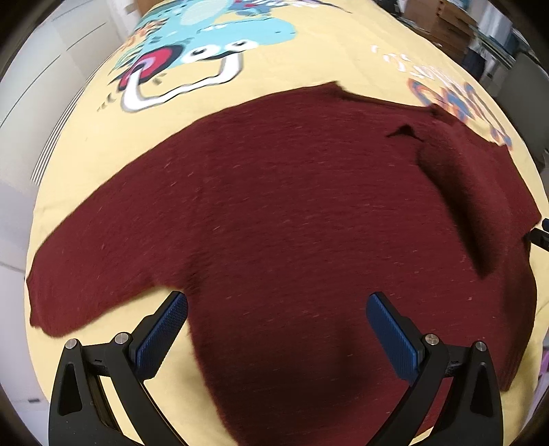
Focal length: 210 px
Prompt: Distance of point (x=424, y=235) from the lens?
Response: Roughly 168 mm

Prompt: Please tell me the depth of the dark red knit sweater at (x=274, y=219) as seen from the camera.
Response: Roughly 175 mm

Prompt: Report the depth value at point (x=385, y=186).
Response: Roughly 182 mm

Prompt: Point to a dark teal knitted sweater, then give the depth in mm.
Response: Can't see any dark teal knitted sweater

